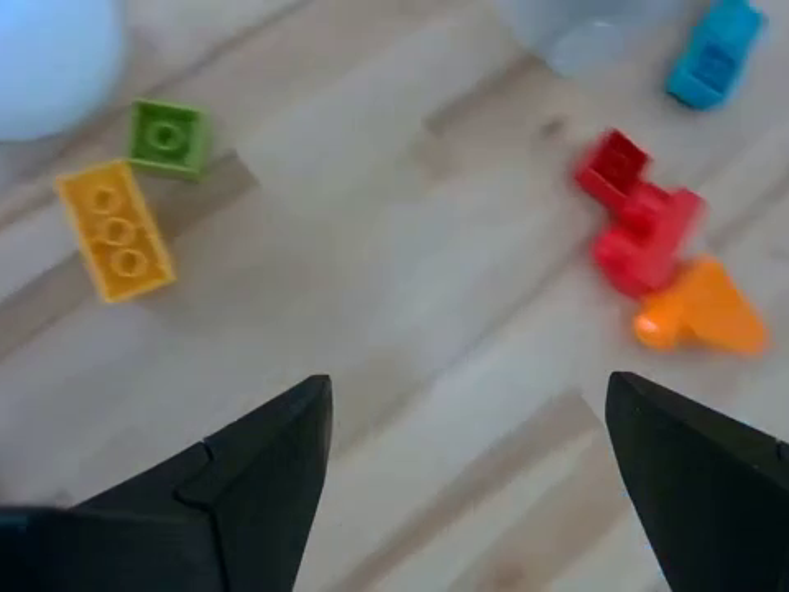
Q: gripper close to the green block located at column 165, row 138: should it move right or left to back off?
A: Right.
Q: If only the yellow block located at column 115, row 231 can move, must it move right to line up with the gripper? (Y/N)
A: Y.
Q: Which way in the image should the gripper move, vertically, to close in on the green block located at column 165, row 138? Reply with up or down.
A: Up.
Q: If the robot picked up the green block located at column 165, row 138 and carried it over to the yellow block located at column 115, row 231, would it move up or down in the image?
A: Down.
